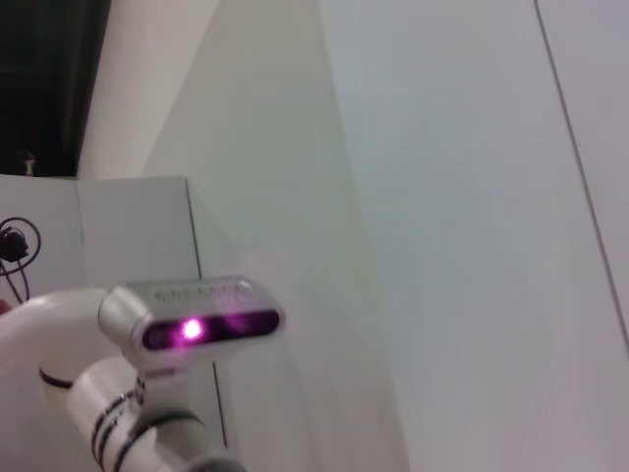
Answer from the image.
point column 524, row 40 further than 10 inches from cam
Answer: Yes.
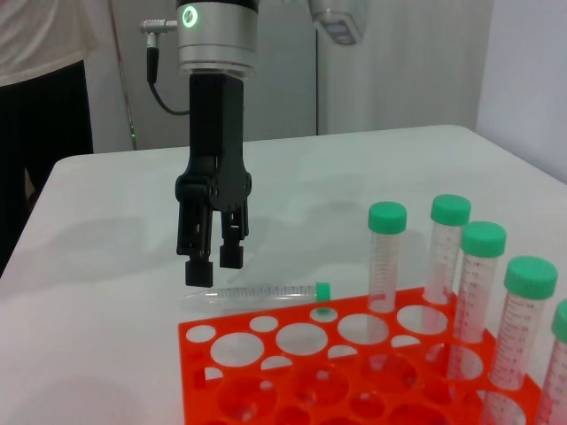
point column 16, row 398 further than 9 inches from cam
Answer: Yes.
